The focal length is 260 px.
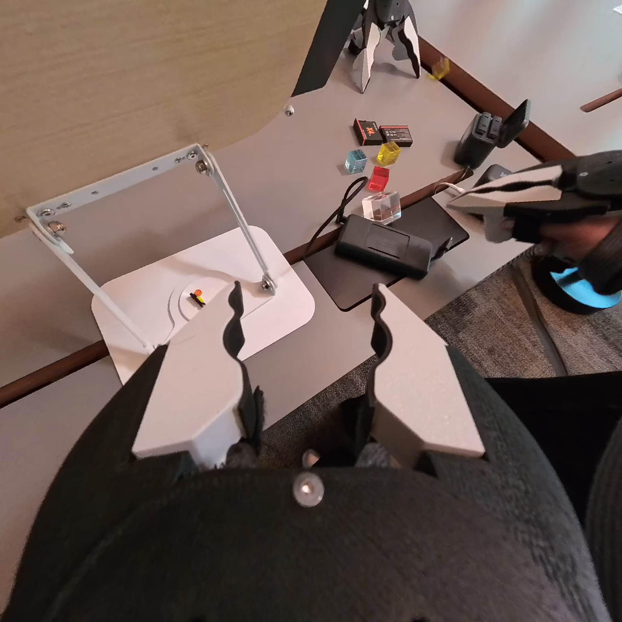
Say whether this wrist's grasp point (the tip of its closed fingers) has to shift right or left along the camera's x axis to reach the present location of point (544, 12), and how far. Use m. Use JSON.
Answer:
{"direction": "right", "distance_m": 0.668}

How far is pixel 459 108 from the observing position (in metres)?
0.55

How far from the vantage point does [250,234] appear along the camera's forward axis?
277 mm

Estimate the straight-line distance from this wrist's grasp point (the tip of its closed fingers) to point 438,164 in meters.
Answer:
0.47

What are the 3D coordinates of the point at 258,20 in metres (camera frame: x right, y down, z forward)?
(-0.033, -0.182, 0.163)

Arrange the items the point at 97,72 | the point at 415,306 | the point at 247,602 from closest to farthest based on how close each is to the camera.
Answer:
the point at 247,602, the point at 97,72, the point at 415,306

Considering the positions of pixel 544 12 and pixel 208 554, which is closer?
pixel 208 554

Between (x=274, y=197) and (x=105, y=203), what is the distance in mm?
232

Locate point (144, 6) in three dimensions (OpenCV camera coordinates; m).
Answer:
(-0.078, -0.143, 0.123)

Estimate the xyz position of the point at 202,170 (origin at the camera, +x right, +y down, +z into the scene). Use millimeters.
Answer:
(-101, -130, 241)

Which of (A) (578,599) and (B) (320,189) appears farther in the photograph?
(B) (320,189)

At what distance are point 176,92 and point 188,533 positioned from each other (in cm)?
23.6

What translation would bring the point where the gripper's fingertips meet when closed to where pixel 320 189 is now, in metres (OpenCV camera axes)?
(0.016, -0.179, 0.264)

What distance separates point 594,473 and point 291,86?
0.37m

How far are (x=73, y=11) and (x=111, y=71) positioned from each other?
0.03 m

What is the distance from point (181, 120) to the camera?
19.9 centimetres

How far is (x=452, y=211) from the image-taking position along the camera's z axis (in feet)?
1.41

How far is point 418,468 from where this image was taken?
6.5 centimetres

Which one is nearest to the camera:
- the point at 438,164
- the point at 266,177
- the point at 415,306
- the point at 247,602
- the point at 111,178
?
the point at 247,602

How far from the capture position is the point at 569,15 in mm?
758

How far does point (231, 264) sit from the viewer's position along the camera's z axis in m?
0.34

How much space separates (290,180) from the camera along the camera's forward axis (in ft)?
1.36

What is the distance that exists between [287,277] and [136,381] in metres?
0.28

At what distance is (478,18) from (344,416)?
3.970 feet

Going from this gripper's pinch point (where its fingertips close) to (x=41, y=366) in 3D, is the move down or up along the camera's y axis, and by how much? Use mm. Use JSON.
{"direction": "down", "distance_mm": 73}

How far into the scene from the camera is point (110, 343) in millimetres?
284

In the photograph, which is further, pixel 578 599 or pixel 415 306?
pixel 415 306
